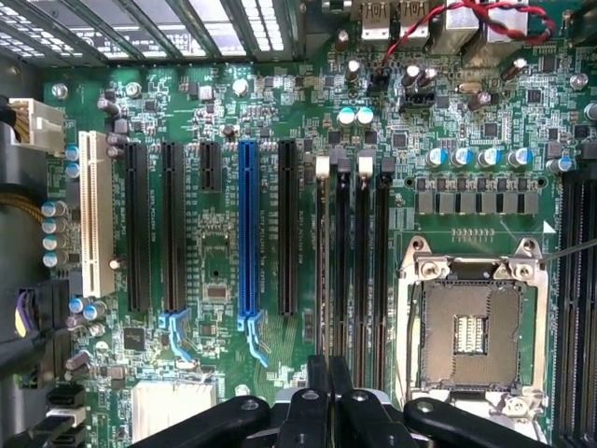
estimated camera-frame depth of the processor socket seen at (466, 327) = 19.2 cm
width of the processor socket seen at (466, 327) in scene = 4.9 cm
